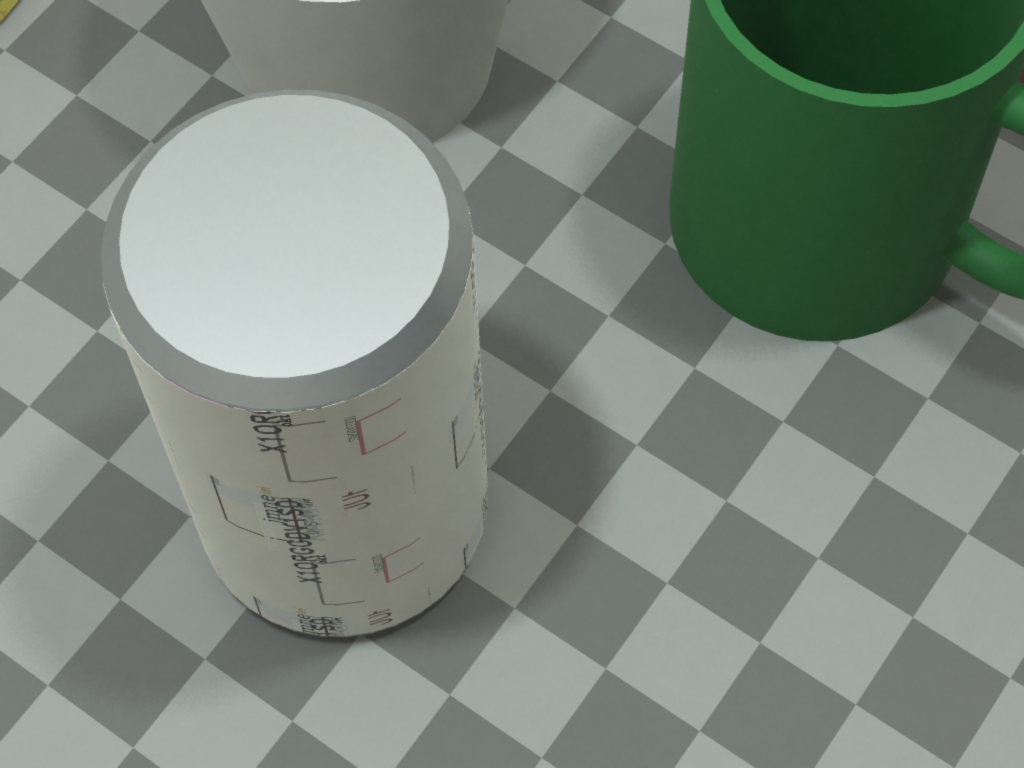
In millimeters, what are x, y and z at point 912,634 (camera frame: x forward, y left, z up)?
(446, -89, -56)

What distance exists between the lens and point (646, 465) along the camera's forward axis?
46.5 centimetres

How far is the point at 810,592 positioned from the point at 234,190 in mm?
170

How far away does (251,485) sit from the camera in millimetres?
373

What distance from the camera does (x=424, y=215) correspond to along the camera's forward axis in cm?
35.4

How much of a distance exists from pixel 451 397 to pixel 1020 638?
153mm

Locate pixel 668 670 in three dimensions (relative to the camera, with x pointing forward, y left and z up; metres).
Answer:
(0.443, -0.035, -0.063)

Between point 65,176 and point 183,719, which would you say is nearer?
point 183,719

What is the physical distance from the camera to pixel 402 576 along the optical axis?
16.60 inches

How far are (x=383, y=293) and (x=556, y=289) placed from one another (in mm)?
144

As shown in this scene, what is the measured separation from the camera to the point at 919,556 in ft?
1.491

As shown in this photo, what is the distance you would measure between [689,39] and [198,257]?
13.2cm

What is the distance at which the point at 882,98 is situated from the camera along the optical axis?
1.291ft

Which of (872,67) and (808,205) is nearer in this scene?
(808,205)

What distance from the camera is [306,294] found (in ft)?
1.138

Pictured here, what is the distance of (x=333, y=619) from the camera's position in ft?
1.421

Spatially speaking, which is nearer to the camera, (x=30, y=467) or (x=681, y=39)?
(x=30, y=467)
